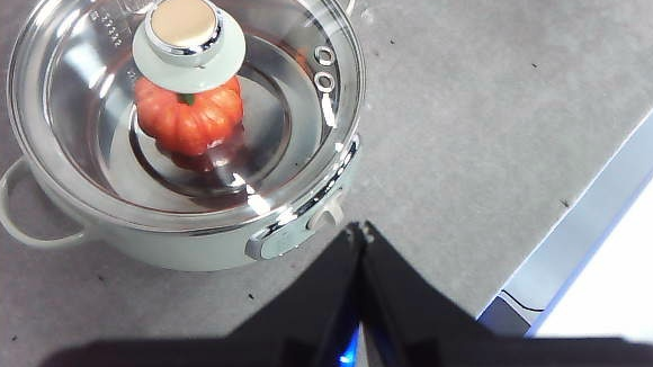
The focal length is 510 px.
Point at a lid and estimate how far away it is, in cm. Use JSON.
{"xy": [182, 14], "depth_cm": 32.1}
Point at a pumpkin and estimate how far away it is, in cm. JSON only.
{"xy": [187, 124], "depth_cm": 39.0}
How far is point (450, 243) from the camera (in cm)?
48.5
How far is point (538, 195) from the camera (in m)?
0.517
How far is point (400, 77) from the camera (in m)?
0.550
